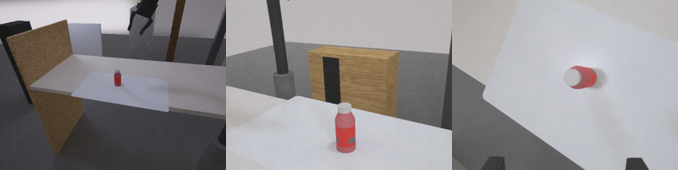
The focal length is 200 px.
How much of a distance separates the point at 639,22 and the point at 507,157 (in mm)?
1426

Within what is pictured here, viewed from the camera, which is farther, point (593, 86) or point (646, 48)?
point (593, 86)

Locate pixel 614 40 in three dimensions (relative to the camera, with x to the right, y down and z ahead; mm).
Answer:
(106, -95, 431)

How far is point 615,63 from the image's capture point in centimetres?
43.2

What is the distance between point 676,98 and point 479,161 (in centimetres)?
164.4

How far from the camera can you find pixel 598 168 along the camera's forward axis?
453 millimetres

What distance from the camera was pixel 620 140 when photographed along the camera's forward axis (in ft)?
1.422

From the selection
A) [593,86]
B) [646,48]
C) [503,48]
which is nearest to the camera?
[646,48]

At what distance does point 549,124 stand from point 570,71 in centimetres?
19.0

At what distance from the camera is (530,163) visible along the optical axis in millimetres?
1454

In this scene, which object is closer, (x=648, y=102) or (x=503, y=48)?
(x=648, y=102)

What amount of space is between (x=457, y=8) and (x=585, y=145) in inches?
20.86

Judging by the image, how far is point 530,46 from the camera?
1.660 feet

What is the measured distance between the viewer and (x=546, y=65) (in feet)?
1.614

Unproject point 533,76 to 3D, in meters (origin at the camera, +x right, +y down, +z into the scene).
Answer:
(-0.078, -0.022, 0.506)

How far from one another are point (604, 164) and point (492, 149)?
134.6 cm

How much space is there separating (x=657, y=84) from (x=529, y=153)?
4.066ft

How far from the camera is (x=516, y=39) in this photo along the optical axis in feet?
1.709

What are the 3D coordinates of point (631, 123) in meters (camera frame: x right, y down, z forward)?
(0.140, 0.081, 0.424)

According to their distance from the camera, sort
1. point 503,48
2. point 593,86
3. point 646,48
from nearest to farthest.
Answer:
point 646,48
point 593,86
point 503,48

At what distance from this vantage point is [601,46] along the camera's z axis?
0.442 m

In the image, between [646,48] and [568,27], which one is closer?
[646,48]

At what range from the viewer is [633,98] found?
42.1 cm
